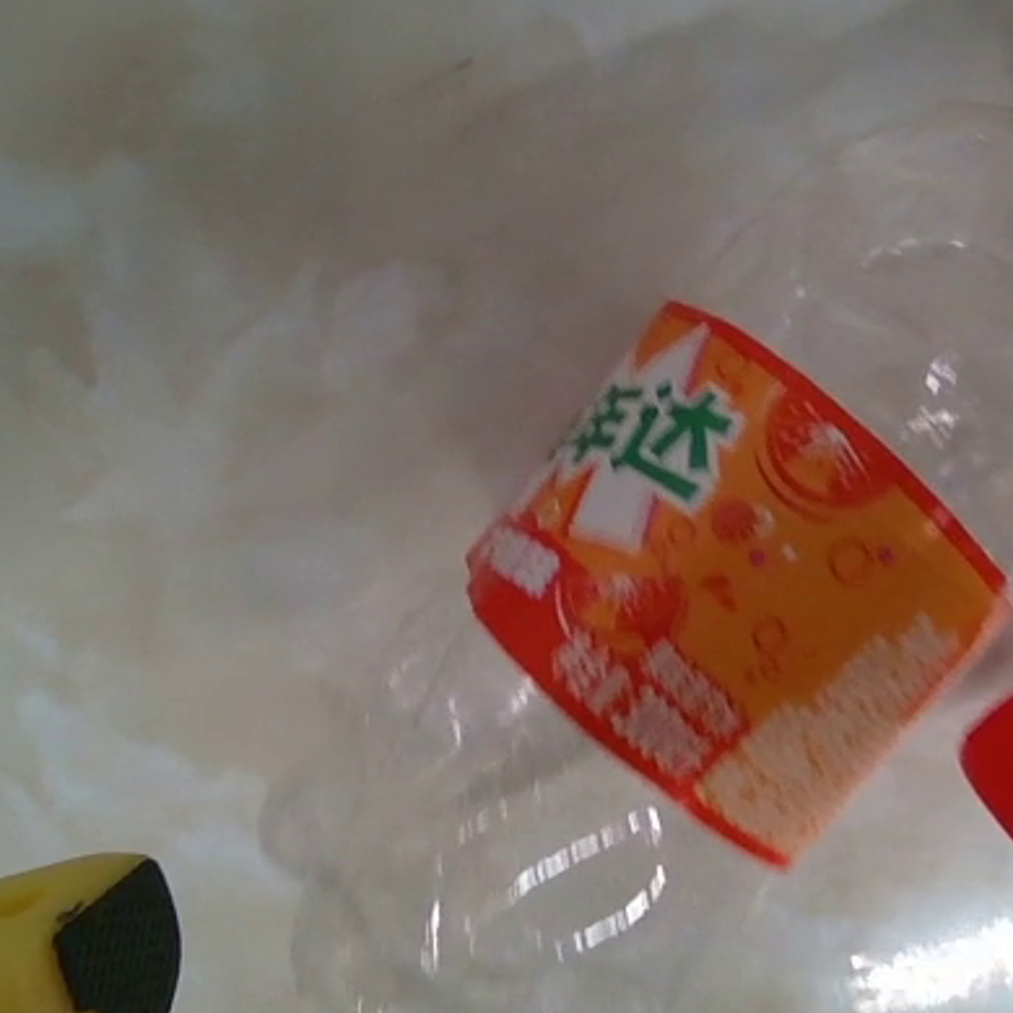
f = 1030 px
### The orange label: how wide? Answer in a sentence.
In reality, the orange label is 4.9 centimeters wide.

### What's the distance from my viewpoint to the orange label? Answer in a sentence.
From the viewpoint of this photo, the orange label is 10.1 centimeters away.

